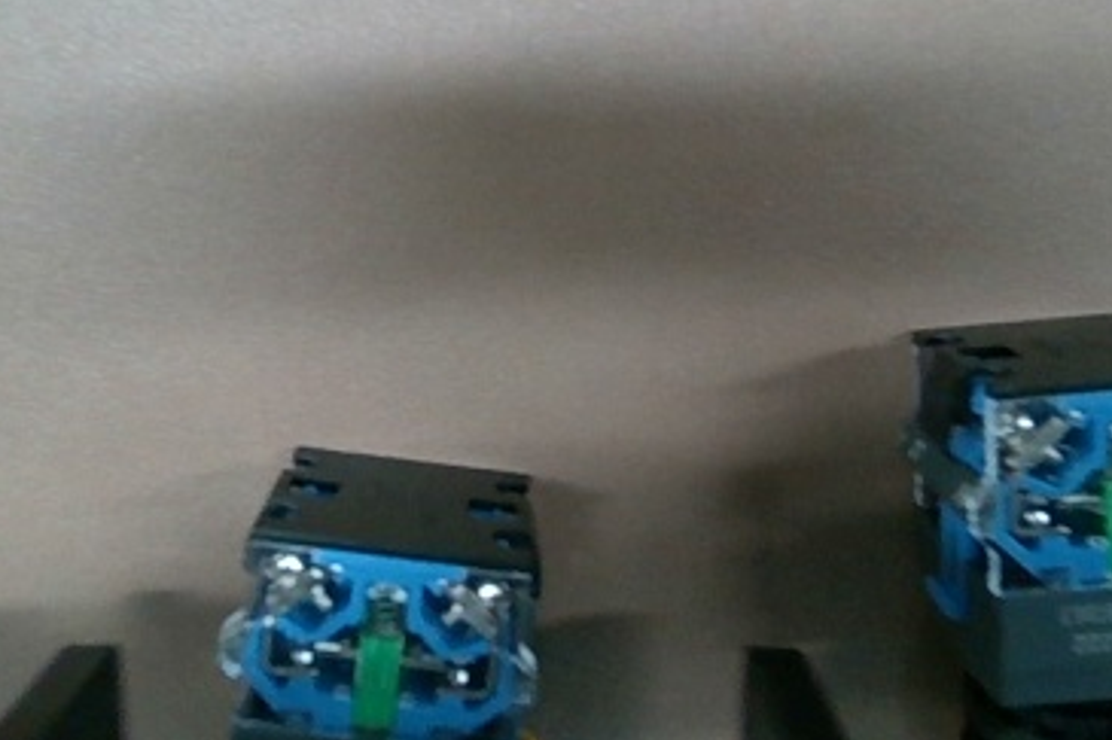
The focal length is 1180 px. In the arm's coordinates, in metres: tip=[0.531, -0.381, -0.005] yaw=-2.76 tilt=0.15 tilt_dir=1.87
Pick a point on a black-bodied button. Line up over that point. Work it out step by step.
Black-bodied button: at (382, 665)
Spot straight below the gripper: (431, 684)
Error right in the image ≈ -0.003 m
Error up in the image ≈ 0.019 m
Image right, in the arm's axes = (cos(yaw), sin(yaw)) = (cos(-2.76), sin(-2.76)) = (-0.928, -0.372)
Image up, in the arm's axes = (-sin(yaw), cos(yaw)) = (0.372, -0.928)
Move = error right × image right + error up × image up = -0.003 × (-0.928, -0.372) + 0.019 × (0.372, -0.928) = (0.010, -0.017) m
Goal = tip + move = (0.531, -0.381) + (0.010, -0.017) = (0.541, -0.398) m
Length of the move = √(0.010² + (-0.017)²) = 0.01972 m
Lined up before moving (within 0.02 m)? 0.01972 < 0.02, so yes
